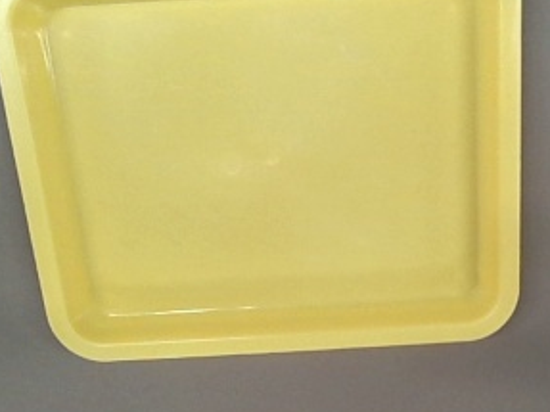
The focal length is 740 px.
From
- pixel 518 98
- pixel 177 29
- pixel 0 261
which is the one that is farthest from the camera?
pixel 0 261

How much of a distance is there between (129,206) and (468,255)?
24.6 centimetres

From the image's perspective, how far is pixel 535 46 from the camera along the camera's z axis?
49.2 cm

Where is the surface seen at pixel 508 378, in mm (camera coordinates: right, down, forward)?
(178, 131, 541)

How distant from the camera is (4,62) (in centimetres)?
50.7

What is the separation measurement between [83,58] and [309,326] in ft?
0.78

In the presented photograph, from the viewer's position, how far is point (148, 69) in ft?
1.72

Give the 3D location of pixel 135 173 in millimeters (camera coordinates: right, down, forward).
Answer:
(-97, -22, 542)

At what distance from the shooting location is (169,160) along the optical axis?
1.762ft

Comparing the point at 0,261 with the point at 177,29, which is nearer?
the point at 177,29

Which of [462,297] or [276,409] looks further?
[276,409]

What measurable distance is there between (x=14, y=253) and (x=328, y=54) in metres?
0.27

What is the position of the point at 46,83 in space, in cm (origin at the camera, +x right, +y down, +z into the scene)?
(-15.1, -8.1, 53.1)

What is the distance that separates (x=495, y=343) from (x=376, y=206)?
13.9 centimetres

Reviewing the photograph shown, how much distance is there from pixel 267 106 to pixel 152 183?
98mm

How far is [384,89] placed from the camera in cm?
51.0

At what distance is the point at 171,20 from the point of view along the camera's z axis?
51.7cm

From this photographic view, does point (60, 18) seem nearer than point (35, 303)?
Yes

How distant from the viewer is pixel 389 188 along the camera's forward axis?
0.52 m

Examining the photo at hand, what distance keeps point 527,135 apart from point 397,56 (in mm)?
105

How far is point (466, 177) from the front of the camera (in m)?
0.52

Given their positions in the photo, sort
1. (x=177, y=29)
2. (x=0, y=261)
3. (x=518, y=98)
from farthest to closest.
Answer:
(x=0, y=261) > (x=177, y=29) > (x=518, y=98)

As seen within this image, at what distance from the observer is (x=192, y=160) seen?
1.756ft
